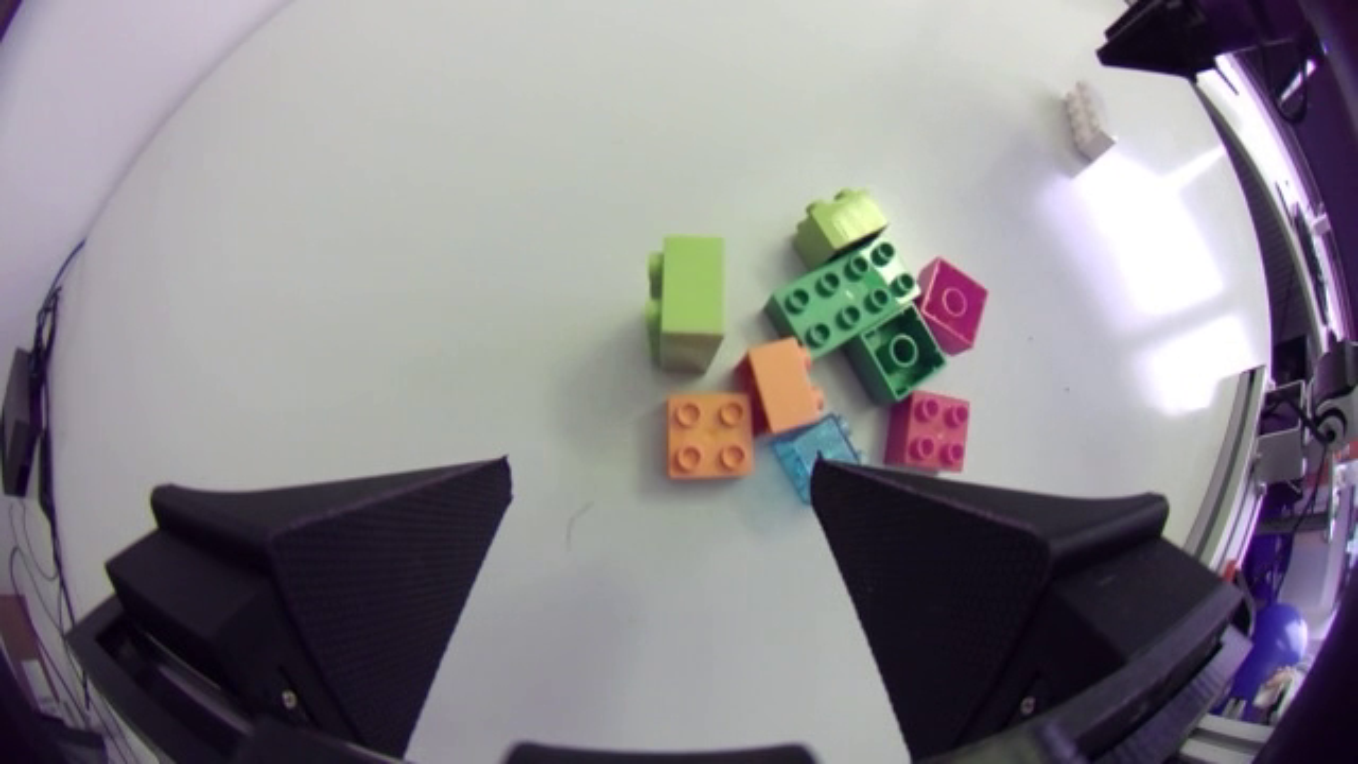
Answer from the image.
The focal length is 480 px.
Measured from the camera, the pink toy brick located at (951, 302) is nineteen centimetres away.
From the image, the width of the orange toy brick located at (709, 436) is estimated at three centimetres.
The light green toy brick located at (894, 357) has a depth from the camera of eighteen centimetres.
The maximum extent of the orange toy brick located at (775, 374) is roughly three centimetres.
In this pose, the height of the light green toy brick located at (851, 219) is three centimetres.
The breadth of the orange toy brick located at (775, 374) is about two centimetres.
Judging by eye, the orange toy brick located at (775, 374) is seventeen centimetres from the camera.
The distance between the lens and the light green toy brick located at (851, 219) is eighteen centimetres.
